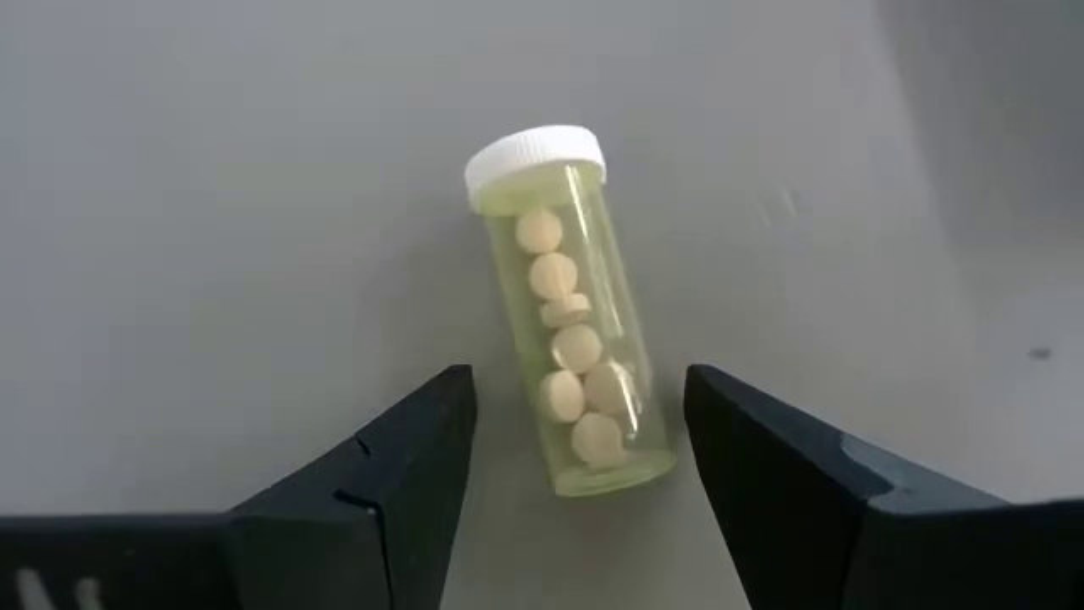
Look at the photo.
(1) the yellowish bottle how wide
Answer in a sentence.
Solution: The span of the yellowish bottle from edge to edge is 2.3 centimeters.
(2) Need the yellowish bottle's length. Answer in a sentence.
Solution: The longest measurement of the yellowish bottle is around 6.5 centimeters.
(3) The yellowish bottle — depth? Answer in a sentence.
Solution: From where the picture was taken, the yellowish bottle is about 9.9 centimeters away.
